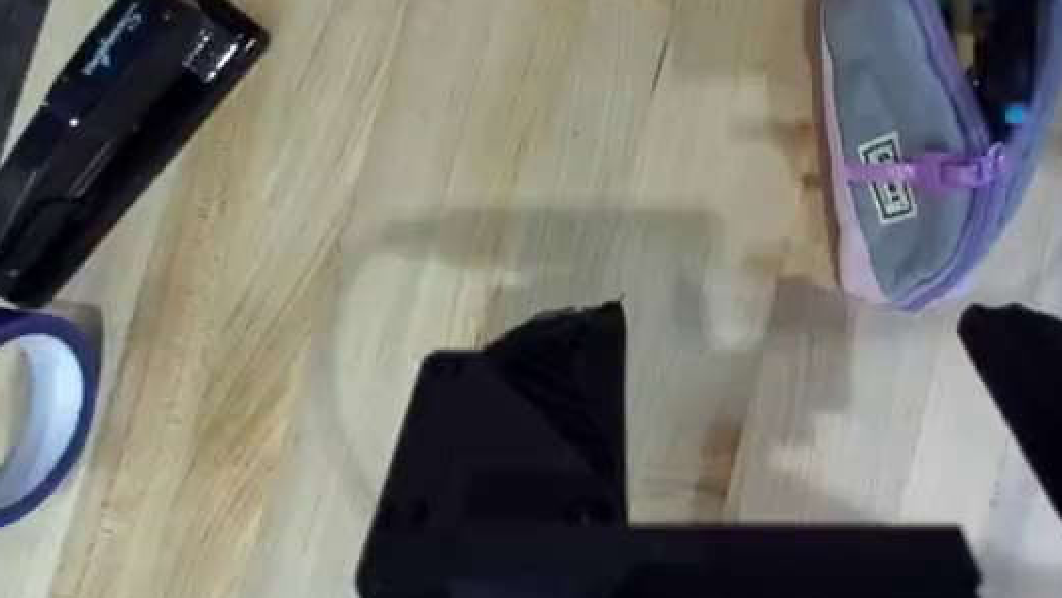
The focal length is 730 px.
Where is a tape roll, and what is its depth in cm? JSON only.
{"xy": [61, 358], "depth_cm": 35.2}
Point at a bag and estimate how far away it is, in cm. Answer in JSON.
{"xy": [927, 180], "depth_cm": 31.5}
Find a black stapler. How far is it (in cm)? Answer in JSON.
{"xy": [174, 47], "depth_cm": 34.3}
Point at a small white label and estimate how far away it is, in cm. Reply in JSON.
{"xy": [879, 152], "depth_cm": 33.6}
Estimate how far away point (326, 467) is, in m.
0.38
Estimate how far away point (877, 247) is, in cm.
34.8
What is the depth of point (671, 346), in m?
0.39
